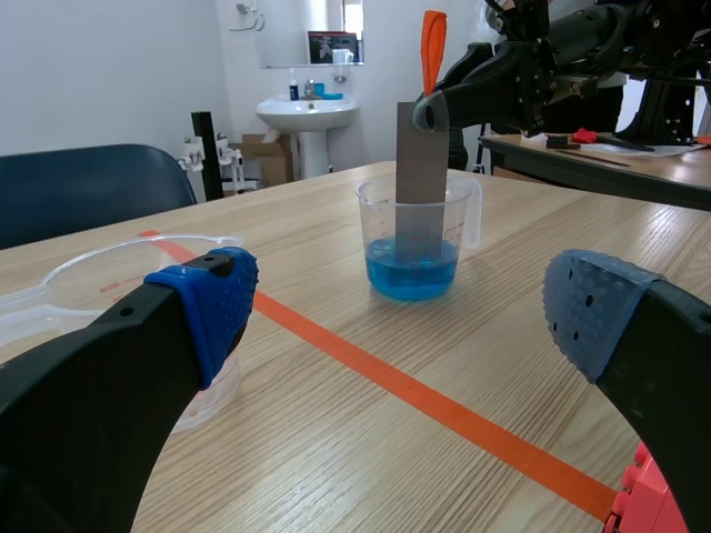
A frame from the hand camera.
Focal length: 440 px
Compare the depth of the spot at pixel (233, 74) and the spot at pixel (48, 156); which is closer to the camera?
the spot at pixel (48, 156)
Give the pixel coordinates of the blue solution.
(411, 270)
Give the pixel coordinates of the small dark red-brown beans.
can't see any small dark red-brown beans
